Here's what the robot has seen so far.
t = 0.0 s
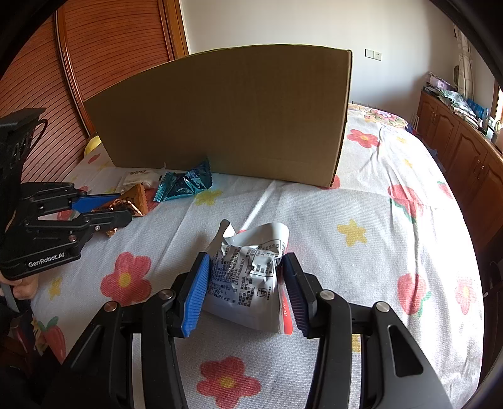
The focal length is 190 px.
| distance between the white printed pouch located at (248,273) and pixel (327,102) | 11.2 cm |
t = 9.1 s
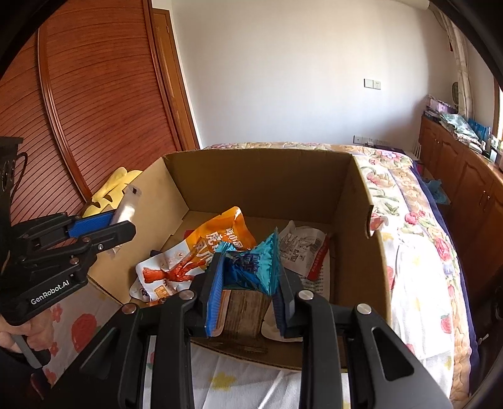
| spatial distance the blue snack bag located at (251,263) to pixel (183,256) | 14.2 cm |
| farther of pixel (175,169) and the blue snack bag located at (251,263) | pixel (175,169) |
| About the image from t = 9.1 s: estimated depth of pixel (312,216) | 27.0 cm |
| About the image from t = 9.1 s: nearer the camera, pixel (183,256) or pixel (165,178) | pixel (183,256) |
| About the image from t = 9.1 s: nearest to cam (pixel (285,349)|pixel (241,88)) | pixel (285,349) |
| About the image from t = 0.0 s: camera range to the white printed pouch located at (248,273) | 9.2 cm |
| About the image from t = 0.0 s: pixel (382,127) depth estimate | 23.5 cm |
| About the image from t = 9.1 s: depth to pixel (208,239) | 21.1 cm |
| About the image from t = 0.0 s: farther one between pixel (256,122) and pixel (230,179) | pixel (230,179) |
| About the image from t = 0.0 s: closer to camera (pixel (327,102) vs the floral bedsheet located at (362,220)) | pixel (327,102) |
